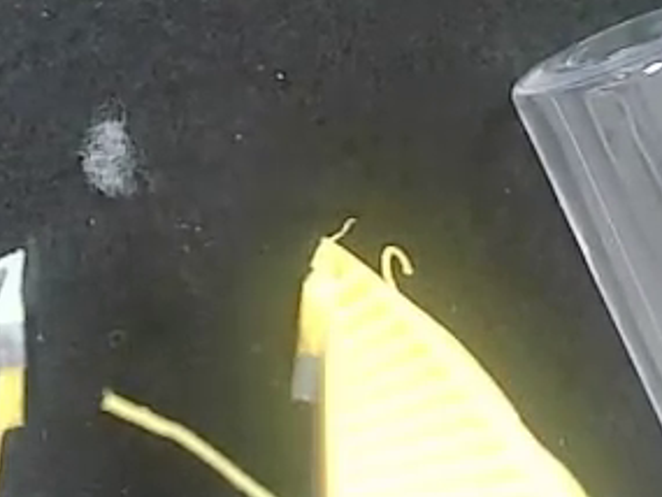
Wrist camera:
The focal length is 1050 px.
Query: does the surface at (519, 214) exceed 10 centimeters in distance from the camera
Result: yes
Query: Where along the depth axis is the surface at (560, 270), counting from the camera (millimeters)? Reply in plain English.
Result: The camera sees the surface at (560, 270) at a depth of 209 millimeters.
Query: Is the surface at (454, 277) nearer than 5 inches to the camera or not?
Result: no
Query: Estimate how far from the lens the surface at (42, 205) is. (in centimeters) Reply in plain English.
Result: The surface at (42, 205) lies at roughly 16.5 centimeters from the camera.
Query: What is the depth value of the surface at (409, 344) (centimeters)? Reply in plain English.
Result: The surface at (409, 344) is at a depth of 11.8 centimeters.
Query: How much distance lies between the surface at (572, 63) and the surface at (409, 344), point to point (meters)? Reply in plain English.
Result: A straight line from the surface at (572, 63) to the surface at (409, 344) would be 0.089 meters long.
